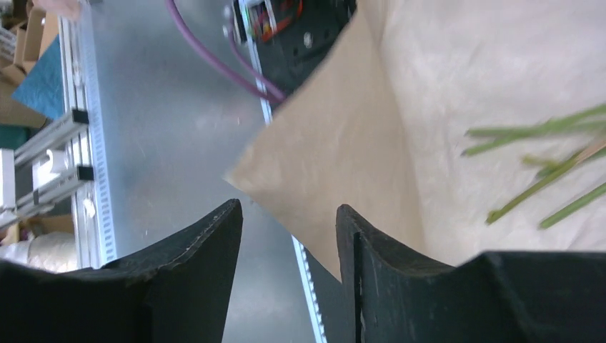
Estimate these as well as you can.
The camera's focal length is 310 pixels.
Prompt: What's the as-the-crow-flies distance from the spot at (119, 234) to the spot at (287, 84), in centimeters? Digits only.
Response: 37.4

Prompt: which of the spot at (218, 229) and the spot at (459, 104) does the camera see from farther away
Response: spot at (459, 104)

Prompt: the spot at (589, 90) further than 10 centimeters from cam
Answer yes or no.
Response: yes

Prompt: Please estimate how far the spot at (589, 90) lies from the spot at (136, 223). Report lengths in centimeters. Digits only.
Response: 55.0

